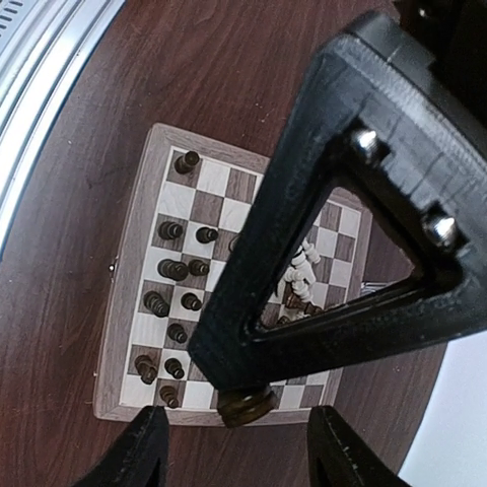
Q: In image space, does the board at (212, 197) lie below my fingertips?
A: Nope.
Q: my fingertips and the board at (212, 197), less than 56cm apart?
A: Yep.
